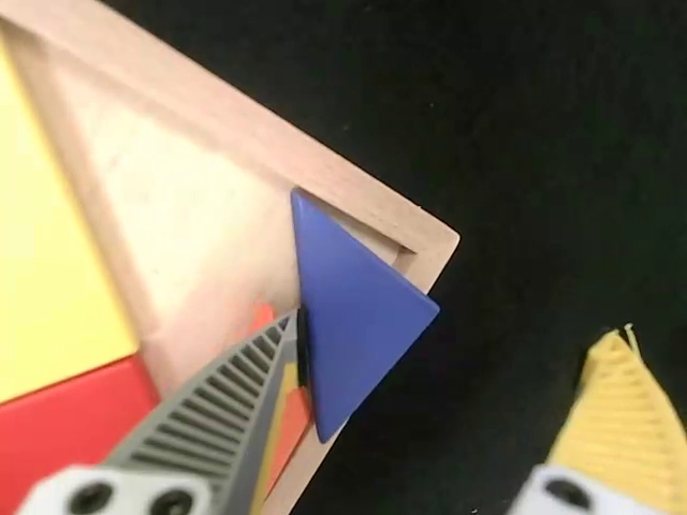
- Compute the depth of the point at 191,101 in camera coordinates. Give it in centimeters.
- 10.3 centimeters.
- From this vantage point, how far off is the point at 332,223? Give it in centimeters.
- 11.8 centimeters.
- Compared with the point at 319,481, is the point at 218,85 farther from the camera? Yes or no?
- No.
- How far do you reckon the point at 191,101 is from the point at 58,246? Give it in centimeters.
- 4.0 centimeters.
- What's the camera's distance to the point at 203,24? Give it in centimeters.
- 10.3 centimeters.
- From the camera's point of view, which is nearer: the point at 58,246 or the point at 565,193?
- The point at 58,246.
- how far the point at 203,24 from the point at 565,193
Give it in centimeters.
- 12.0 centimeters.
